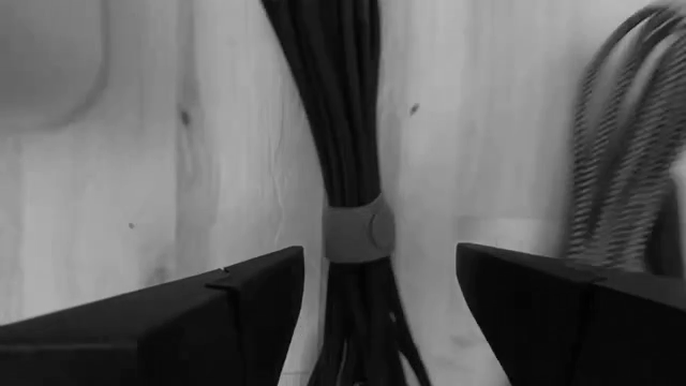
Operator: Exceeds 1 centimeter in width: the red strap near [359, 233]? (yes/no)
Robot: yes
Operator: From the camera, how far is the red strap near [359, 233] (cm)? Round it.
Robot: 11 centimeters
